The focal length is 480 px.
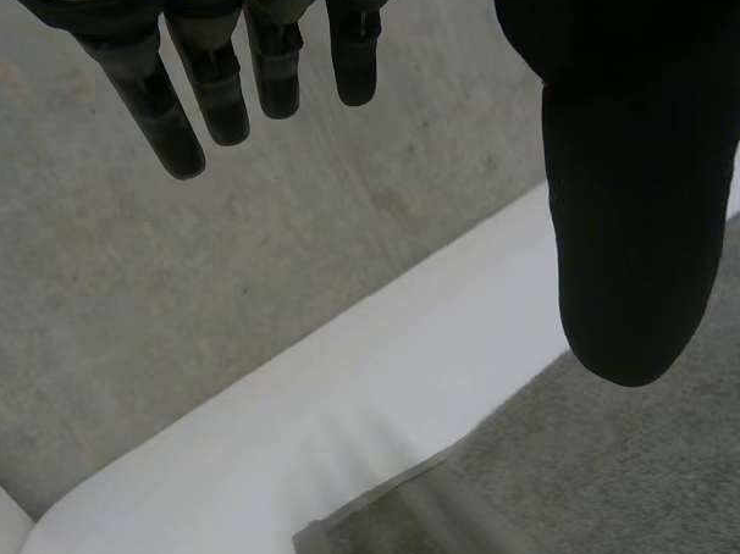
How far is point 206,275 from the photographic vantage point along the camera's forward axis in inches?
24.64

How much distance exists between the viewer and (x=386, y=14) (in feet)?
2.20

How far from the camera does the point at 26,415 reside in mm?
572

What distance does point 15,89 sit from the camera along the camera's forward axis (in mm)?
532

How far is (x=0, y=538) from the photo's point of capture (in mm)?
503

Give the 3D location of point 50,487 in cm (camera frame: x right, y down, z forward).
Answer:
(-39.8, 26.3, 59.0)

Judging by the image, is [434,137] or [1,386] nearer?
[1,386]

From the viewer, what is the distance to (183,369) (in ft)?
2.06

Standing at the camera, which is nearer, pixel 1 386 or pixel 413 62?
pixel 1 386

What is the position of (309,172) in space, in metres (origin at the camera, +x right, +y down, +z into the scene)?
(-0.083, -0.143, 0.658)

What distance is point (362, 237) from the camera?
0.69 m

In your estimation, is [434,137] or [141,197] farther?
[434,137]

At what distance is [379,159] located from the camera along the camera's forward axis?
0.69 m

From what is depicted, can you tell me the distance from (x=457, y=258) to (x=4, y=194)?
1.835ft

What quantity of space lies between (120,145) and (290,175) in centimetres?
20.8

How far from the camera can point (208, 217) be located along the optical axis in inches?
24.37

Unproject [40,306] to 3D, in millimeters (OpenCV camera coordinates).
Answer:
(-392, 36, 565)

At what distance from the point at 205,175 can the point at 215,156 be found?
2.7 cm

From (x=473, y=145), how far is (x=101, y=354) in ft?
1.96

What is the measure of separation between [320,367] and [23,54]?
48.7 cm

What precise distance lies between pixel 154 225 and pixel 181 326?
13.4 centimetres
